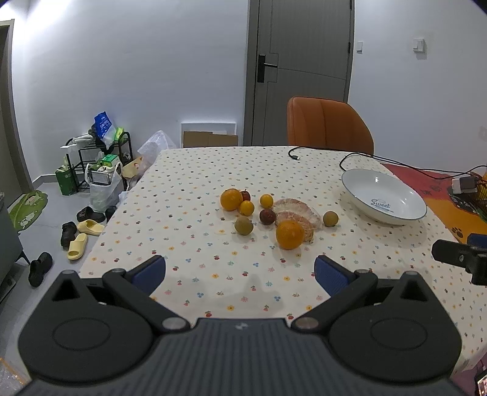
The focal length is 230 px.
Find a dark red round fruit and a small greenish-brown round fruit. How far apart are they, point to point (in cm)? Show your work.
Dark red round fruit: at (268, 216), depth ≈ 35.7 cm
Small greenish-brown round fruit: at (244, 226), depth ≈ 33.3 cm
Difference in the image plane ≈ 4.0 cm
Depth difference = 35.7 - 33.3 = 2.4 cm
Distance = √(difference in the image plane² + depth difference²) = √(4.0² + 2.4²) = 4.7 cm
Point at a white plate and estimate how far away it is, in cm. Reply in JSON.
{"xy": [381, 196], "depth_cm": 45.3}
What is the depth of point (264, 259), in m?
0.301
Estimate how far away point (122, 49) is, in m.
1.349
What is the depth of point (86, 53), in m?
1.297
